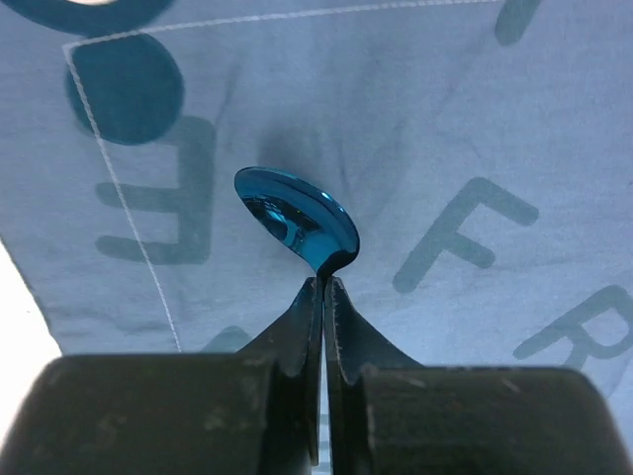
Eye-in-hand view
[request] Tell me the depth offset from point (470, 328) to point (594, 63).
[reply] about -0.056 m
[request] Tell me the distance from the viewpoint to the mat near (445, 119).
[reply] about 0.129 m
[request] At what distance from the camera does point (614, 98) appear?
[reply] about 0.129 m
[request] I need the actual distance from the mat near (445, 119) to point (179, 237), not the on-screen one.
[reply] about 0.103 m
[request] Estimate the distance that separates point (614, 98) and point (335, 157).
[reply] about 0.097 m
